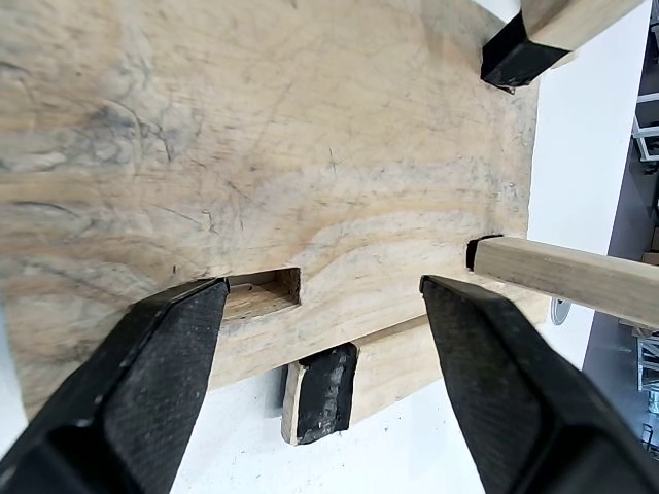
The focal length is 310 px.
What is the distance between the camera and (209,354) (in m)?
0.084

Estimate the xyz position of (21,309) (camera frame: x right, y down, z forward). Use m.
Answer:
(-0.070, 0.010, 0.071)

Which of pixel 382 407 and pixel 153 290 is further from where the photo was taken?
pixel 382 407

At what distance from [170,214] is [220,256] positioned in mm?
18

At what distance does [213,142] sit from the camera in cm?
8.9

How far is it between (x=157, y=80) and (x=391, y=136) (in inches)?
3.27

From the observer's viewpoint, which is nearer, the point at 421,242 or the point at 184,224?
the point at 184,224

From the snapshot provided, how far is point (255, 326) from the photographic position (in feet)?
0.340

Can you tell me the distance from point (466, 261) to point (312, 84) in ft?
0.389

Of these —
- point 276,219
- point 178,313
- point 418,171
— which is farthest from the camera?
point 418,171

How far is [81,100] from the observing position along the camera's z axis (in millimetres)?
72

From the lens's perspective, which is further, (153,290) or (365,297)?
(365,297)

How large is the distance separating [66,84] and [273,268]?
0.225 feet

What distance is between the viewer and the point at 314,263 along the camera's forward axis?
114 millimetres

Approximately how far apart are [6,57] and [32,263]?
45mm

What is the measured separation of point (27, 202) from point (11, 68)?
0.094 feet

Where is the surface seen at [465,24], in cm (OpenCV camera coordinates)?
(6.3, -11.0, 14.2)

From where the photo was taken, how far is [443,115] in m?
0.142

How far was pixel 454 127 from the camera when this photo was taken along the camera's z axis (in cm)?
14.7

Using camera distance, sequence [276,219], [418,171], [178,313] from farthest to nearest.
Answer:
[418,171] → [276,219] → [178,313]

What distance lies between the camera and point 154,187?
8.3 cm

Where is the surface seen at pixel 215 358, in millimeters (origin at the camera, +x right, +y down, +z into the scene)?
(-35, 29, 99)

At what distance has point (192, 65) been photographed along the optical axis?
8.4cm
